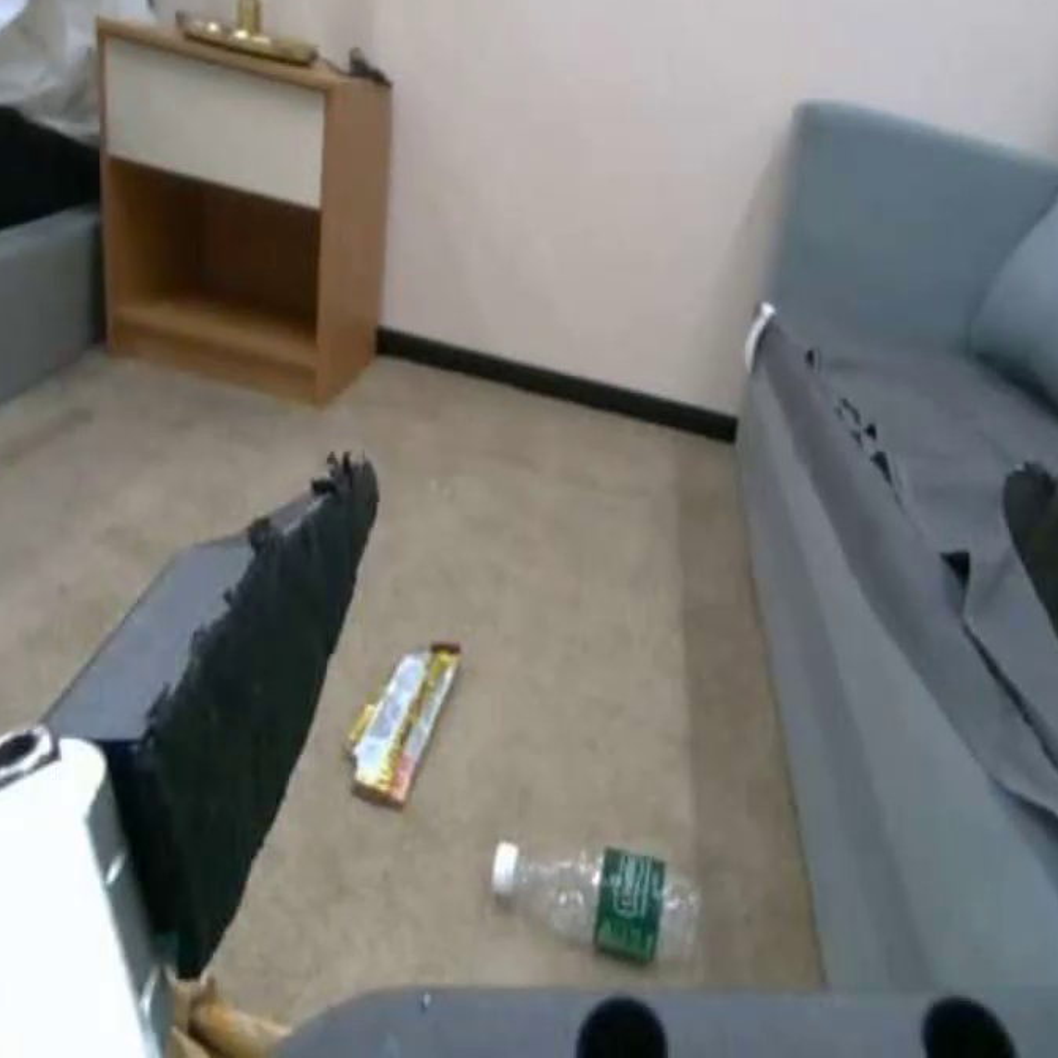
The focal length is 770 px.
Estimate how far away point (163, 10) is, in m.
1.536
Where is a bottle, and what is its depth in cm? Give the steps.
Pixel: (616, 902)
Endpoints: (494, 872), (696, 922)
Size in pixels = sqrt((696 - 494)^2 + (922 - 872)^2) = 208 px
True size: about 18.9 cm
Depth = focal length * true size / size in pixels = 770 * 18.9 / 208 = 70.0 cm
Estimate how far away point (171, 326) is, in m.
1.395
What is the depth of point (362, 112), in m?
1.429
